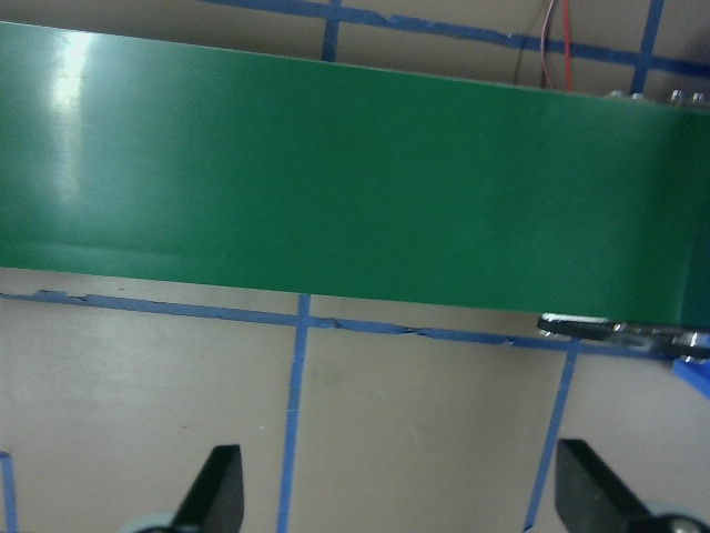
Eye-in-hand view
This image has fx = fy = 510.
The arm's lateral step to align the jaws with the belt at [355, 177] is 0.5 inches to the left.
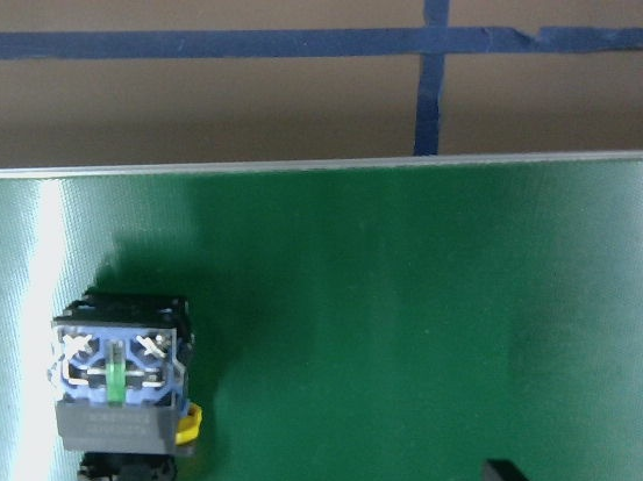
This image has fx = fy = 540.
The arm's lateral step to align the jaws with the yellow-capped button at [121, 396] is 2.2 inches to the left.
